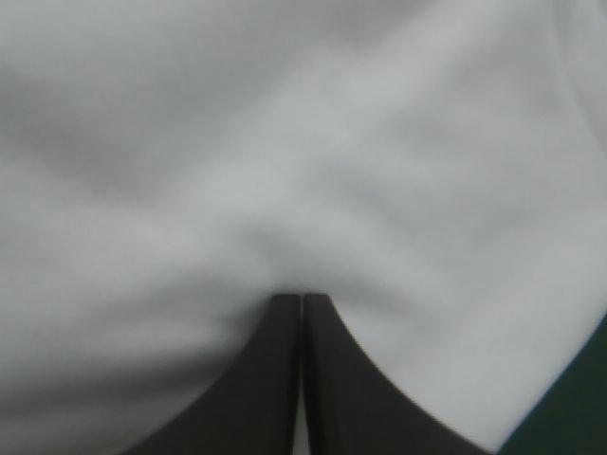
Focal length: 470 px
the cloth @ <285, 142> distance from viewpoint (cm): 12
point <227, 162> depth (from camera) (cm): 11
camera depth of point <534, 140> (cm): 16
viewer distance to point <517, 302> (cm): 15
